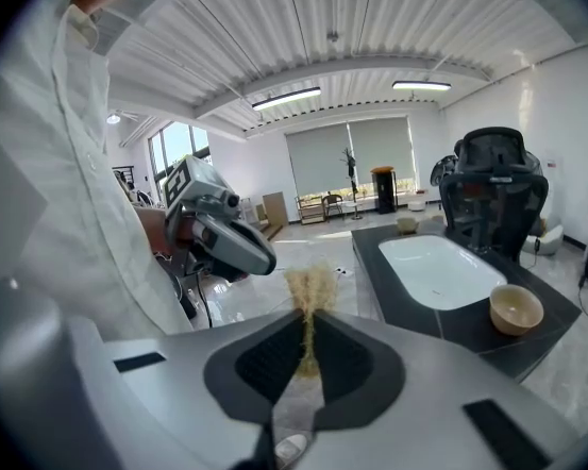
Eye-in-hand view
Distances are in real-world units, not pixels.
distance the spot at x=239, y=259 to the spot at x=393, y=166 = 474 centimetres
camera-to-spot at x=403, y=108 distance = 296 centimetres
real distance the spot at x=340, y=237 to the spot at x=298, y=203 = 190 centimetres
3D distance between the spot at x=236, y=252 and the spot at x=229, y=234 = 2 centimetres
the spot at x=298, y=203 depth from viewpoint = 431 centimetres
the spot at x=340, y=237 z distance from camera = 281 centimetres
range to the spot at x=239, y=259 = 17 centimetres
